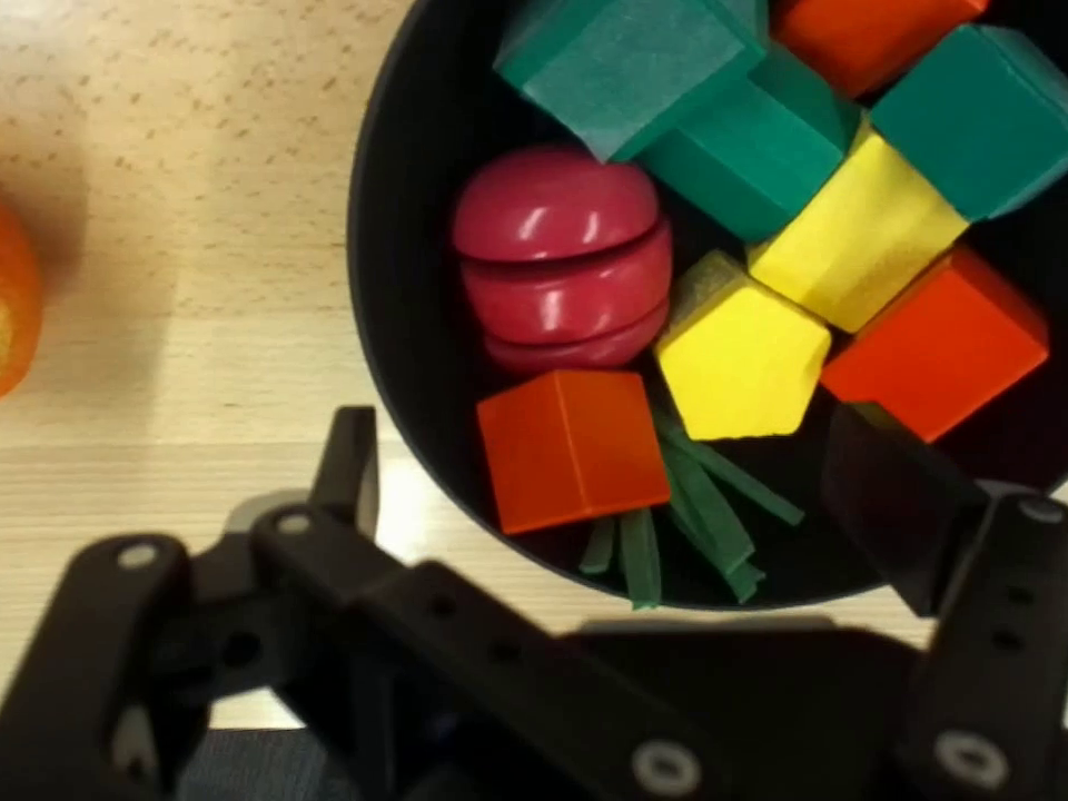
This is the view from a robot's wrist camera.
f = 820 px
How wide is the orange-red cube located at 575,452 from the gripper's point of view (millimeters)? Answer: 41 mm
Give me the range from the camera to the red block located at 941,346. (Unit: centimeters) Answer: 19.0 cm
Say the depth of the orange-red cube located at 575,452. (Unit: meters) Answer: 0.189 m
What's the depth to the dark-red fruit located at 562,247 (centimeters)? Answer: 18.3 cm
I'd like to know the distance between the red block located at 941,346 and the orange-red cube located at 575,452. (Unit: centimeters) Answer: 8.9 cm
